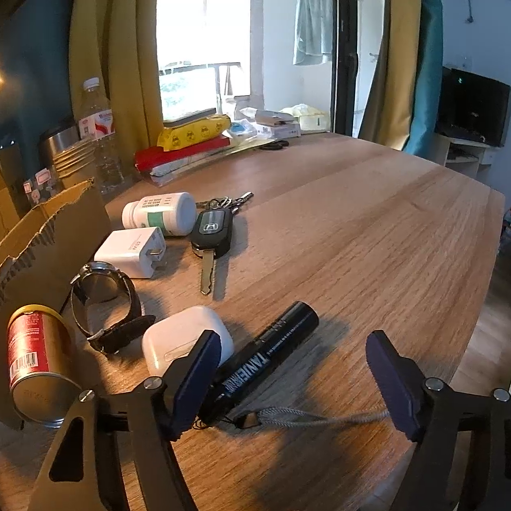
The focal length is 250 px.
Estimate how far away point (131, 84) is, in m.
0.306
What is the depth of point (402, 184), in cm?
31.9
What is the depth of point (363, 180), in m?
0.324
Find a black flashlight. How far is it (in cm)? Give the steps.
Position in the image: (268, 358)
Edges: (239, 350), (265, 379)
Size in the image = sqrt((265 - 239)^2 + (379 - 350)^2) = 39 px
Physical size ≈ 2.0 cm
Distance = focal length * physical size / size in the image = 250 * 2.0 / 39 = 12.8 cm
